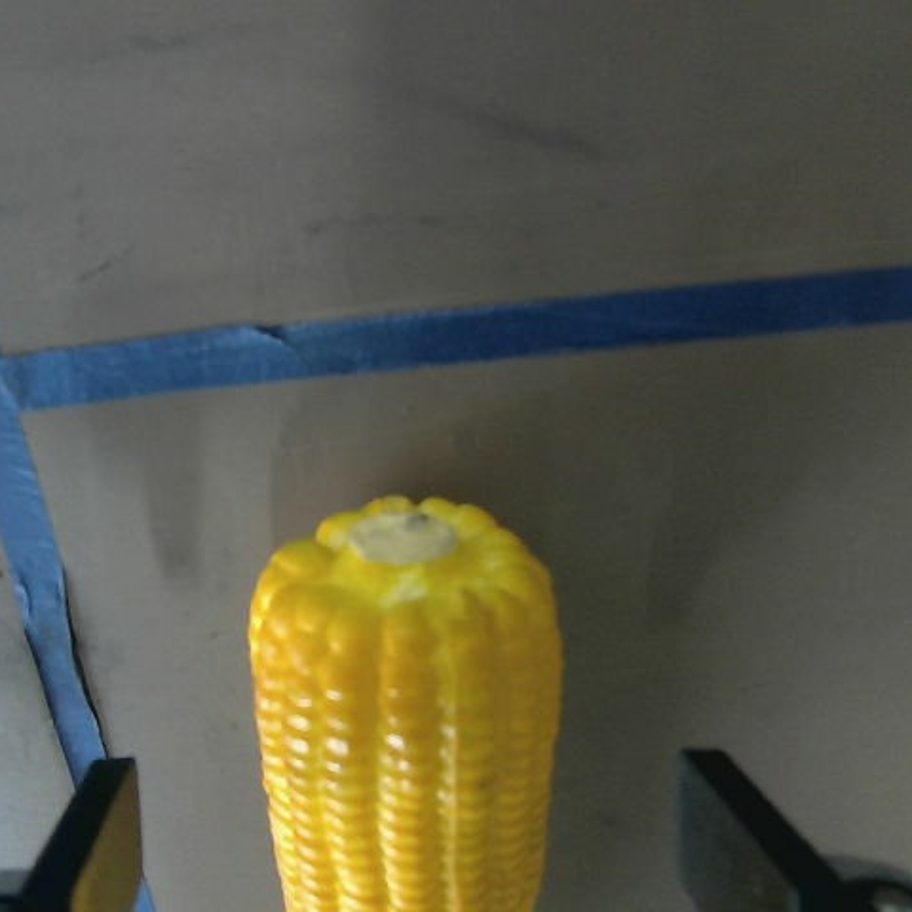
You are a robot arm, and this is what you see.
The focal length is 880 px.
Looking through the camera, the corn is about 12.4 cm away.
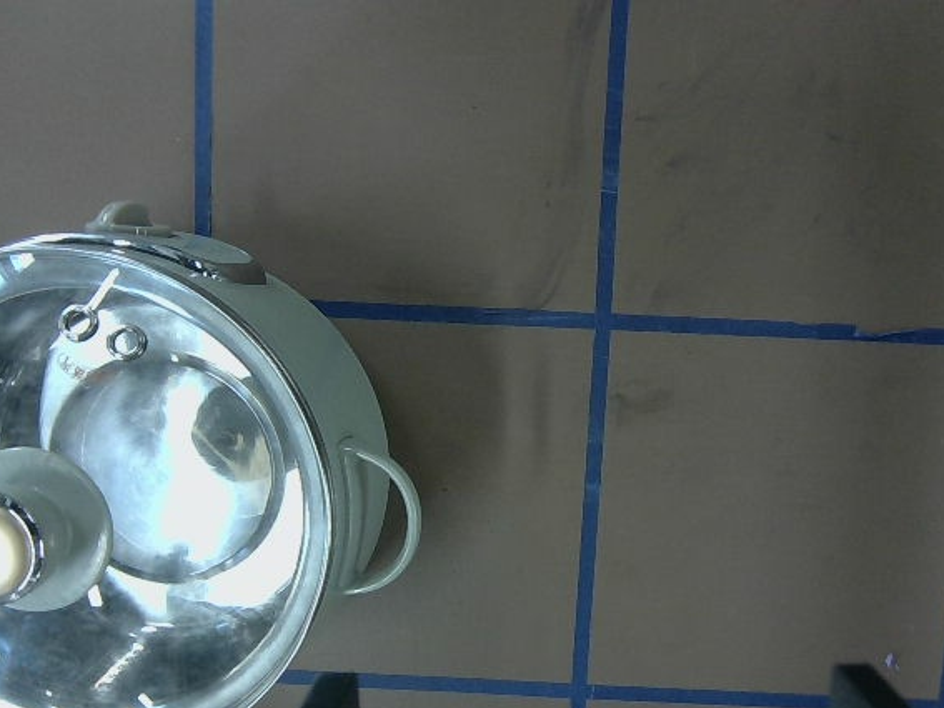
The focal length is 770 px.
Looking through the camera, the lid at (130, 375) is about 41.2 cm away.
